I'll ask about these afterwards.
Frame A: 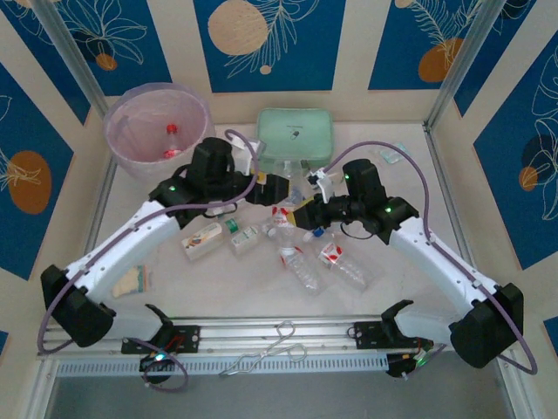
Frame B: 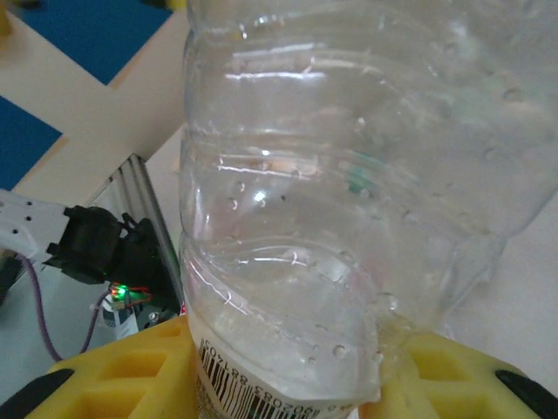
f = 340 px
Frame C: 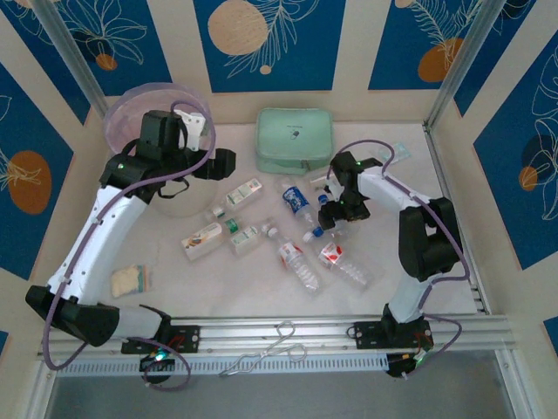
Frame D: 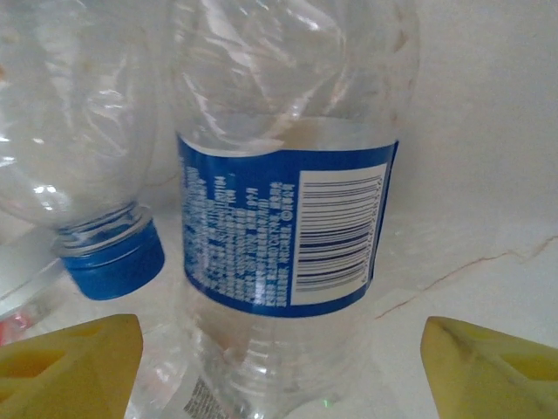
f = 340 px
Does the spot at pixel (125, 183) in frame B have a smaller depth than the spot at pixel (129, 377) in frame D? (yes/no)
no
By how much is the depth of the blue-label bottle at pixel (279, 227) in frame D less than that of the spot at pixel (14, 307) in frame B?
0.640 meters
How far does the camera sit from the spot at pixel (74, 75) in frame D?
~0.118 meters
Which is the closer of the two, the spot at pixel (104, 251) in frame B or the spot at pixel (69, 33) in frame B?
the spot at pixel (104, 251) in frame B
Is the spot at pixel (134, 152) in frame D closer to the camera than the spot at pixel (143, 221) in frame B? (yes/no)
yes
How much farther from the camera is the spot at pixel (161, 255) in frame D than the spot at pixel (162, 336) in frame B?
0.040 meters
